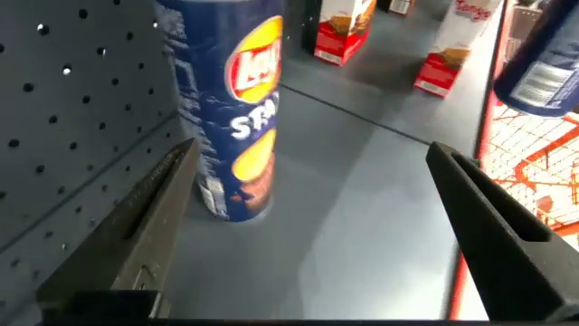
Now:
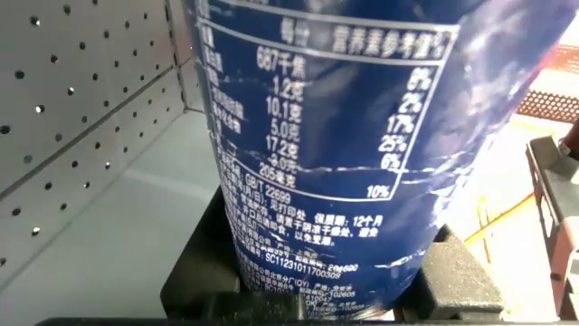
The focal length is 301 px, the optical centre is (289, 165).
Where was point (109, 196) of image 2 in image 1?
hidden
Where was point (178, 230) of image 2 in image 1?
hidden
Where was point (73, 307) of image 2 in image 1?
[184, 231]
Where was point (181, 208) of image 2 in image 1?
hidden
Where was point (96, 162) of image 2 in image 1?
hidden
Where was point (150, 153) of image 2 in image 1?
hidden
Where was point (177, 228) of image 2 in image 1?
hidden
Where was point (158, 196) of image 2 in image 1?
hidden
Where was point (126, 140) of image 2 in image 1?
hidden
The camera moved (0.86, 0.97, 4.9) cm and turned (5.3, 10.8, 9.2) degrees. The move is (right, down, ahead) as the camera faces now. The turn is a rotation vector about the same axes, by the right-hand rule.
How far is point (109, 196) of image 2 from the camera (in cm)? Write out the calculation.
In image 1: hidden, so can't triangulate
Depth: about 25.6 cm
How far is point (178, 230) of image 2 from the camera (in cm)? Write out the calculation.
In image 1: hidden, so can't triangulate
Depth: about 23.8 cm
